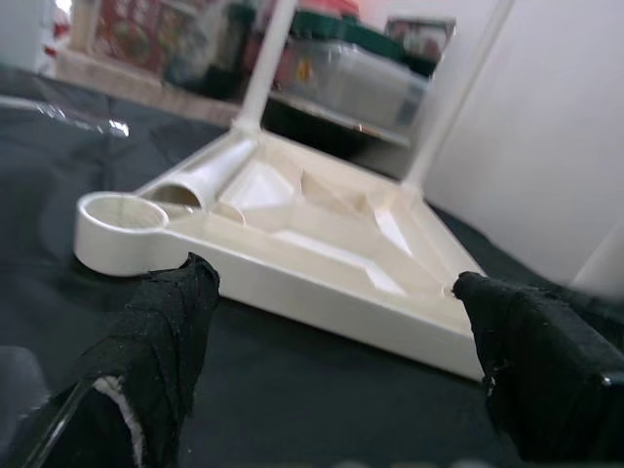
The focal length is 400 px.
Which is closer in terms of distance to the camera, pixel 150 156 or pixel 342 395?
pixel 342 395

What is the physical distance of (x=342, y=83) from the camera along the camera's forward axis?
0.72 metres

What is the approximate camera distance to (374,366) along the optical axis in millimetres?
231

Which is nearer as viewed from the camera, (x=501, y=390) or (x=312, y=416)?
(x=501, y=390)

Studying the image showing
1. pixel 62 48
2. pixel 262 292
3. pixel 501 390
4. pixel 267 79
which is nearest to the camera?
pixel 501 390

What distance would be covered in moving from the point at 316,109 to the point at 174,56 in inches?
13.97

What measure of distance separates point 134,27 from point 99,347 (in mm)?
903

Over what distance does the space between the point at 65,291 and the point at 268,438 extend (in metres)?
0.12

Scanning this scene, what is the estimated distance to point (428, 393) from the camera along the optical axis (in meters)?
0.23

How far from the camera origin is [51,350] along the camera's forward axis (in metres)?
0.16

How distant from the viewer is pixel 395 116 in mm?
789

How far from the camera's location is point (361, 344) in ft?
0.81

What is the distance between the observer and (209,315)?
9.7cm

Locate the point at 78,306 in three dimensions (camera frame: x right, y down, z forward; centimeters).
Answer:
(-11.1, 3.5, 18.5)

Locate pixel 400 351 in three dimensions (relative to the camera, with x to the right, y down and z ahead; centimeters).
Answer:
(5.4, 7.4, 24.5)

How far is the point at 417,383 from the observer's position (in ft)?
0.76

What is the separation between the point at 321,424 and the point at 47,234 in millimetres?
183

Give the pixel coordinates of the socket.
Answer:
(122, 219)
